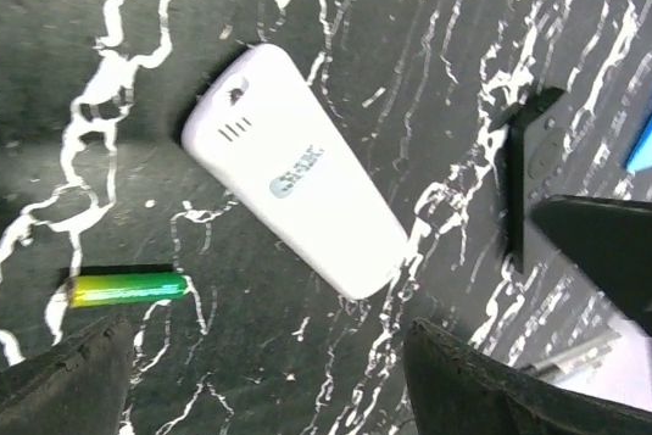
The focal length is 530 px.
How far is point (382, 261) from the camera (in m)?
0.25
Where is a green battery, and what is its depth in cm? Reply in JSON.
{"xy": [99, 290], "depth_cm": 17.8}
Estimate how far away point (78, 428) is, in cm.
11.1
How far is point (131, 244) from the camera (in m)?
0.19
